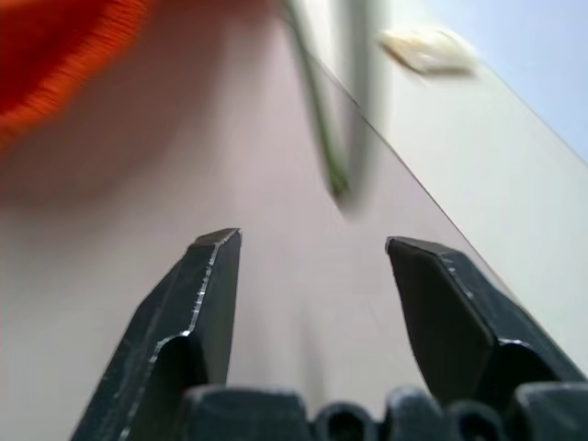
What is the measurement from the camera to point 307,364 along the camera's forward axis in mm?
189

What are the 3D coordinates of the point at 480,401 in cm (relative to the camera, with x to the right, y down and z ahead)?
(3.3, 3.2, 6.2)

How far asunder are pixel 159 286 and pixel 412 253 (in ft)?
0.183

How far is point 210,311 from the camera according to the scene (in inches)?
2.62

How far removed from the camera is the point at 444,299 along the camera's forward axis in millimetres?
69

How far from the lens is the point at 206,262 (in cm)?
7.2

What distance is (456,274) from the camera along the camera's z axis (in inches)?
2.71

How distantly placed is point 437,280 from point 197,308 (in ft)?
0.152

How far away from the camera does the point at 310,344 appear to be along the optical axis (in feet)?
0.638

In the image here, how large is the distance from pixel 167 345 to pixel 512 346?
5.6 cm

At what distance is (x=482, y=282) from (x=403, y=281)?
0.025m

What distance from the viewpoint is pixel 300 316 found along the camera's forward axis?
20.1 centimetres

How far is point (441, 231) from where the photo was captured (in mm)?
297

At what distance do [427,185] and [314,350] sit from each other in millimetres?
191

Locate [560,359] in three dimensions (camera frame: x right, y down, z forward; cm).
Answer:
(4.5, 2.3, 5.9)

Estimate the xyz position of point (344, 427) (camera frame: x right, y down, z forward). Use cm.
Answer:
(1.0, 3.6, 6.2)

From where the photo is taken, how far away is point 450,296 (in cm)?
6.7
